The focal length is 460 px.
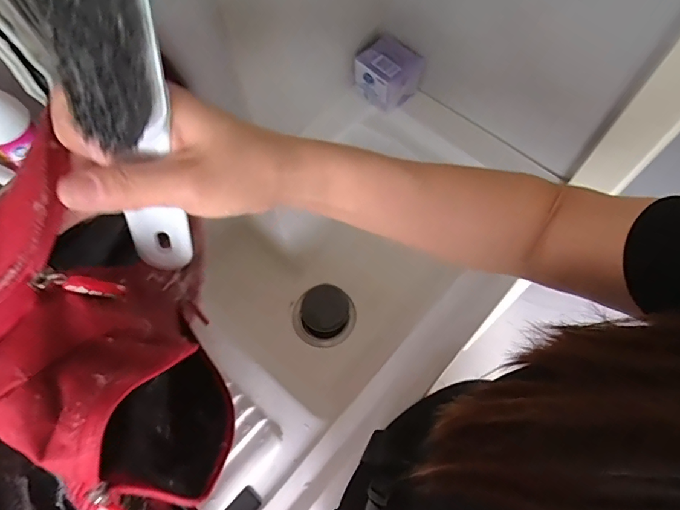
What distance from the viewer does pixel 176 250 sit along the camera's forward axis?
0.297 m

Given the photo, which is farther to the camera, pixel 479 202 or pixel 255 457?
pixel 255 457

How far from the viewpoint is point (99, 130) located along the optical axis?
19.4 cm

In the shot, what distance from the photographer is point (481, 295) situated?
1.667 feet

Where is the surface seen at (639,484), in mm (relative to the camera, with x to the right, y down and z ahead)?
(107, 82, 164)

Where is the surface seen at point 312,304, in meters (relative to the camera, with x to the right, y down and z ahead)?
(-0.048, 0.088, 0.807)

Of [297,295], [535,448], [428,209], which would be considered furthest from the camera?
[297,295]

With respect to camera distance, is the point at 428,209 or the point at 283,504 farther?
the point at 283,504

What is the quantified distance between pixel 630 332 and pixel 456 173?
16.5cm

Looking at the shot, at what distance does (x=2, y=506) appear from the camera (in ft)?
0.851

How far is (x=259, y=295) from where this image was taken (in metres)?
0.792

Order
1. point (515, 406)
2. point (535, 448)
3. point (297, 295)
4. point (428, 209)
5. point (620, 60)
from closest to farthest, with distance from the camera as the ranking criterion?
point (535, 448), point (515, 406), point (428, 209), point (620, 60), point (297, 295)

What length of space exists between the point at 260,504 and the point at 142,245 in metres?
0.372

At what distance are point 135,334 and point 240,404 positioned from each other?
1.127 ft

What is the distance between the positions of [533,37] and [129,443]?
21.86 inches

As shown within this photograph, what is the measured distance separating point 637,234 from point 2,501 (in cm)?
40.3

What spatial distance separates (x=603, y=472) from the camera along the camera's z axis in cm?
17.5

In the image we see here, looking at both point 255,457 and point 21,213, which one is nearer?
point 21,213

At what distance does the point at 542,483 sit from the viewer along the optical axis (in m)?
0.194

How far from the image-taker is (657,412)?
172 millimetres

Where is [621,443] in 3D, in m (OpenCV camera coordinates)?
(0.108, 0.072, 0.176)

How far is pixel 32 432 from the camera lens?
20.6cm

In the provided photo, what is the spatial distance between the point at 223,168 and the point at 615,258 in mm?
242
